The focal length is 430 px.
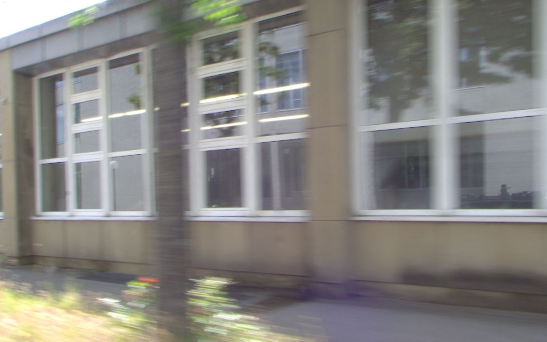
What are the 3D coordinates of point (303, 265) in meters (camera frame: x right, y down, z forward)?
(0.45, 1.36, 6.45)

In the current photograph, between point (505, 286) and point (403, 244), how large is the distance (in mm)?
1271

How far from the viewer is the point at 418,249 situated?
18.7ft

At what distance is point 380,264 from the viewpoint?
233 inches

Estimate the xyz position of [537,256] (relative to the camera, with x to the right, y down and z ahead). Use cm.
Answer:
(307, 95, 502)

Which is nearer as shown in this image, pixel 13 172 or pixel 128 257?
pixel 128 257

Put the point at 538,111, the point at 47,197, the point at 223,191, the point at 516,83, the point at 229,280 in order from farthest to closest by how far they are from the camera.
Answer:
1. the point at 223,191
2. the point at 47,197
3. the point at 229,280
4. the point at 516,83
5. the point at 538,111

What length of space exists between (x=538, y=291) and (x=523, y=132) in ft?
6.20

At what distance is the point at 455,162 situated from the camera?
18.5 ft

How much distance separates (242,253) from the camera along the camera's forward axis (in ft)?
23.1

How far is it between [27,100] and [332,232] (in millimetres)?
7925

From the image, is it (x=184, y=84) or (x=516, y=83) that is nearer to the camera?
(x=184, y=84)

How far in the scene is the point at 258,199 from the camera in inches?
281

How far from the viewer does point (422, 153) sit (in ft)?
21.1

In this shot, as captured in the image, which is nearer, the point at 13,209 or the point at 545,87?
the point at 545,87

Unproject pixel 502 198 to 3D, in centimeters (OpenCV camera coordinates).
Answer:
(282, 33, 539)

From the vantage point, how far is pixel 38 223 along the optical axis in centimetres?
976

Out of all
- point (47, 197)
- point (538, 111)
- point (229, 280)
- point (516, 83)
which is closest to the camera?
point (538, 111)

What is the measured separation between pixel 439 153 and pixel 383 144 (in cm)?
97

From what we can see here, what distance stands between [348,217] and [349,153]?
0.85 metres

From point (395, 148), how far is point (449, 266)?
1904 mm

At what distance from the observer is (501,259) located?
5205 mm

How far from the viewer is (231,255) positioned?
7.11m
